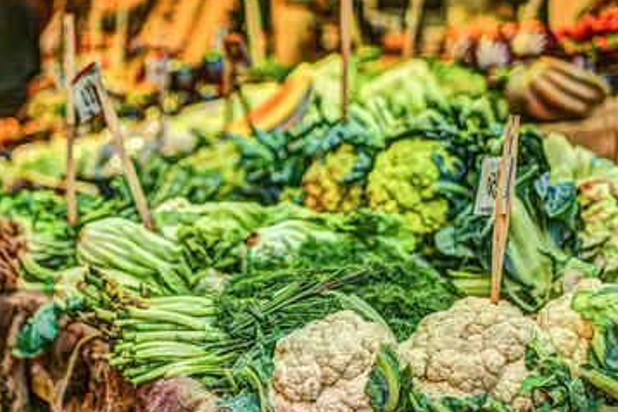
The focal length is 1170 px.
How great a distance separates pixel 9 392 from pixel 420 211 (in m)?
1.58

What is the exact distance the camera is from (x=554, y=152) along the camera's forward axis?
157 inches

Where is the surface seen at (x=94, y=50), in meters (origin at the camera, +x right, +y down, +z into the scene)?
(-1.79, -1.29, 9.61)

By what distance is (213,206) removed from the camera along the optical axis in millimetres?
4145

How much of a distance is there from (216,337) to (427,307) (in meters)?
0.53

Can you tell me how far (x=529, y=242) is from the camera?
3437 millimetres

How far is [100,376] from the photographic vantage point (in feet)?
10.7

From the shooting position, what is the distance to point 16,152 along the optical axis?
7198mm

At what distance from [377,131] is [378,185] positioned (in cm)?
36

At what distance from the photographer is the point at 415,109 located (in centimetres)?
455

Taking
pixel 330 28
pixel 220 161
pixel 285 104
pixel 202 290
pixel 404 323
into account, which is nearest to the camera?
pixel 404 323

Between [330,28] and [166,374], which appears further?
[330,28]

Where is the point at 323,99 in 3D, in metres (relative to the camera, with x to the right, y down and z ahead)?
(0.07, -0.51, 5.54)

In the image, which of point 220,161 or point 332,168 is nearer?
point 332,168

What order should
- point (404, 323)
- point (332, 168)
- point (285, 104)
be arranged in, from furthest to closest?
point (285, 104)
point (332, 168)
point (404, 323)

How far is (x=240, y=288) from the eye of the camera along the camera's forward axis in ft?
10.3

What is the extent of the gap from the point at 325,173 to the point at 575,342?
1.69 m

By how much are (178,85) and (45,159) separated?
0.94 metres

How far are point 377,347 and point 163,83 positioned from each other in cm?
421

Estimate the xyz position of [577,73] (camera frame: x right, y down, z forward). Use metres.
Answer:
(1.07, -0.53, 4.72)

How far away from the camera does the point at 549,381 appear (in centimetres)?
245

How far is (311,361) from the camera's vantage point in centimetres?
247

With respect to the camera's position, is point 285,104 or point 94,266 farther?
point 285,104
